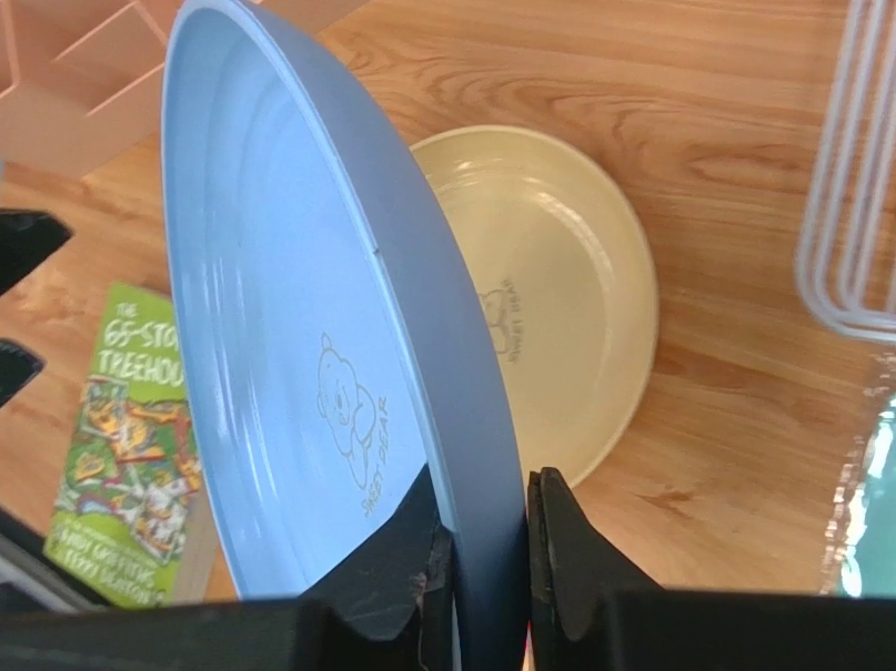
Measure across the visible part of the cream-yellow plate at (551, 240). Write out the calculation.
Actual span: about 16.6 cm
Opposite edges: (505, 126), (615, 441)
Span in pixels = sqrt((615 - 505)^2 + (441 - 126)^2) = 334 px
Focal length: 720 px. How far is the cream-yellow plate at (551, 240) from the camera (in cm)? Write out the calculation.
Distance from the camera = focal length * actual span / span in pixels = 720 * 16.6 / 334 = 35.8 cm
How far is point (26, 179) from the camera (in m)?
0.567
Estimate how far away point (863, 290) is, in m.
0.304
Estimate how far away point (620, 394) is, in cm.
33.1
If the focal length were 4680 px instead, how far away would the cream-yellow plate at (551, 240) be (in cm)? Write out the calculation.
Distance from the camera = focal length * actual span / span in pixels = 4680 * 16.6 / 334 = 232.6 cm
